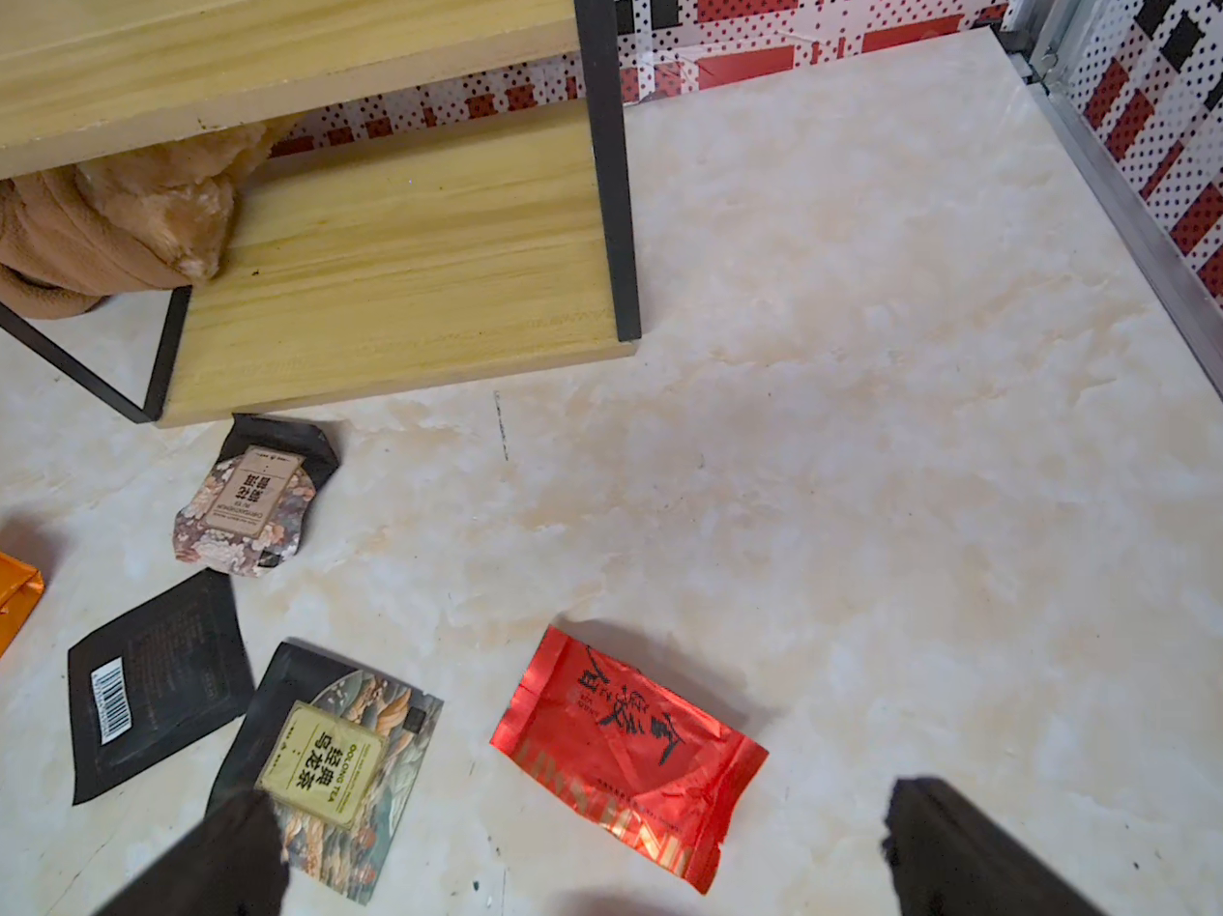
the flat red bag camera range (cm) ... 26.6
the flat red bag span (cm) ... 10.2
